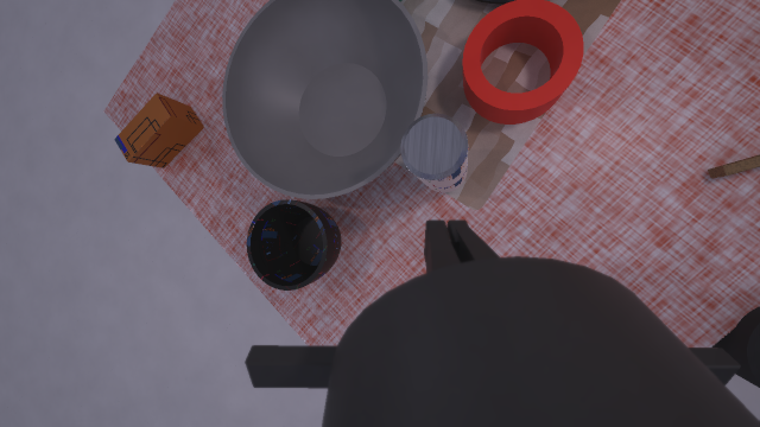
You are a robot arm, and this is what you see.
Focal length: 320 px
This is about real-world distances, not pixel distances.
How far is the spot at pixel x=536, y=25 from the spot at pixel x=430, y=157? 0.202 metres
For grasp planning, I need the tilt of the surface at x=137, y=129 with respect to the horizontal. 0 degrees
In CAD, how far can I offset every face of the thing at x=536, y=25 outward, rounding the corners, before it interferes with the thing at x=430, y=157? 0.048 metres
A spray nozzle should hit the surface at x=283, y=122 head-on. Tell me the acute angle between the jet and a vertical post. 41 degrees
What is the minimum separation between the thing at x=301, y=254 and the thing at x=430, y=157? 0.112 metres
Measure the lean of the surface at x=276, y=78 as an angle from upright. 44 degrees
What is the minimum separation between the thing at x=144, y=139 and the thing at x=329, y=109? 0.103 metres
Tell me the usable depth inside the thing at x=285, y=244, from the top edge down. 0.070 metres
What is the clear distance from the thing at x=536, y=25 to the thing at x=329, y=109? 0.040 metres
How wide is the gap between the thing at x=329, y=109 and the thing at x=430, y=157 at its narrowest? 0.008 metres
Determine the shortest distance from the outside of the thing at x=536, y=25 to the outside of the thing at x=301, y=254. 0.206 metres
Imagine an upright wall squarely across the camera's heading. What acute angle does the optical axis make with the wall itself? 15 degrees
